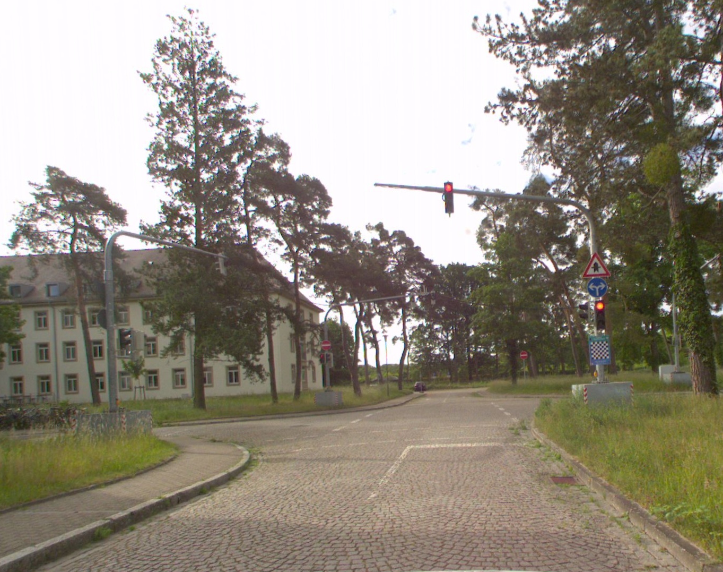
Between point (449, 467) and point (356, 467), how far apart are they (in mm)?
1692

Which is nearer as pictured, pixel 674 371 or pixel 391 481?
pixel 391 481

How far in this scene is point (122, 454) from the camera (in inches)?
421

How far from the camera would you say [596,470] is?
6.83 m

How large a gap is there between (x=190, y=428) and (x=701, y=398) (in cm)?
2086

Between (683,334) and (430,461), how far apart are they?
1009 centimetres

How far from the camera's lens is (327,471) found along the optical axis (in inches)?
353

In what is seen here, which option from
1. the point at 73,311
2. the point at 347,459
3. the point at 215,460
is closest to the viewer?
the point at 347,459

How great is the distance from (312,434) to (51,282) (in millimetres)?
60816

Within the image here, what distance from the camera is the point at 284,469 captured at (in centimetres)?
1001

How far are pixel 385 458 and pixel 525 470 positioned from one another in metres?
3.09

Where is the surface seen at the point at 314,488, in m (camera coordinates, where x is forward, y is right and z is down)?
(7.39, -0.66, 2.90)

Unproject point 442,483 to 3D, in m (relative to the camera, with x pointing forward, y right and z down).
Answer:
(7.06, 1.17, 2.79)

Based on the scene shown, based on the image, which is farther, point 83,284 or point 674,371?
point 83,284

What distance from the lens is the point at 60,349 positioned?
62.3 metres

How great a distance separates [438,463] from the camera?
28.7 ft

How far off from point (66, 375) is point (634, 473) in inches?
2608

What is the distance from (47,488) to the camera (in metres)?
8.31

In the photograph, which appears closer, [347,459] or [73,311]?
[347,459]

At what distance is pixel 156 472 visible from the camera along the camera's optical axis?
10.3m

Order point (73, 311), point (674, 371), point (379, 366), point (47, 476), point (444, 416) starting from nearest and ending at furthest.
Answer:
point (47, 476), point (444, 416), point (674, 371), point (73, 311), point (379, 366)

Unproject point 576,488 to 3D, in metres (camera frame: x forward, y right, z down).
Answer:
(6.48, 3.01, 2.75)

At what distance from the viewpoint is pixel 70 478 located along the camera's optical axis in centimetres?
926
